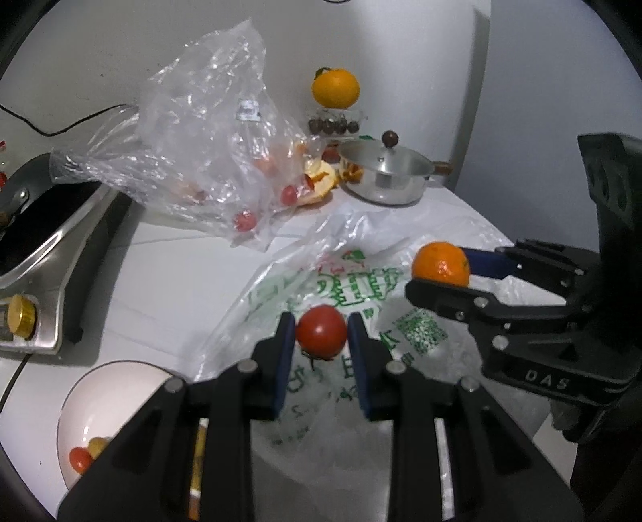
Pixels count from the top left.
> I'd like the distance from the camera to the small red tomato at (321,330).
114 millimetres or so.
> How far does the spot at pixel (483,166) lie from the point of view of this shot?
I'd say 484 millimetres.
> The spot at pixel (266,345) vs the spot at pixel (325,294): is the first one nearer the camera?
Yep
